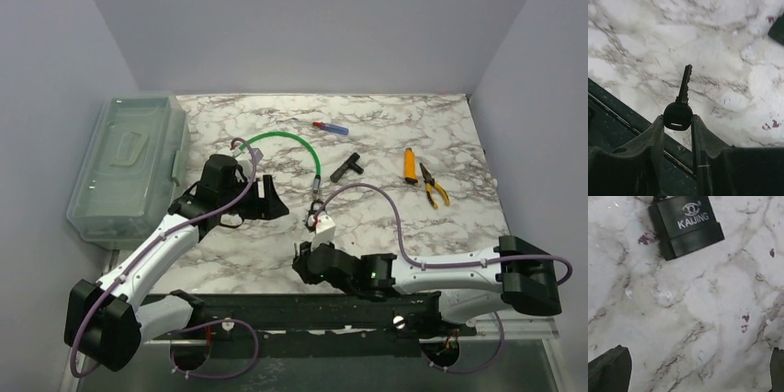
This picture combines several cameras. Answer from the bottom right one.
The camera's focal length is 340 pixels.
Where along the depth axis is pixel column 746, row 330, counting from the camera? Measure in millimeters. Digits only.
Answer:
356
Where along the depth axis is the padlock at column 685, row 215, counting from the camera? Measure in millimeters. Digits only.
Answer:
284
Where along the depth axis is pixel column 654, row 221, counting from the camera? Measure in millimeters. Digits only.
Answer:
294
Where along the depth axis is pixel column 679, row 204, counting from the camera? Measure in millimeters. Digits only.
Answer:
282
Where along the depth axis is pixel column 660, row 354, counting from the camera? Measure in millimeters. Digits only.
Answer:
305
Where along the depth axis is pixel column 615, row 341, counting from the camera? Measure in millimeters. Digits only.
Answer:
283
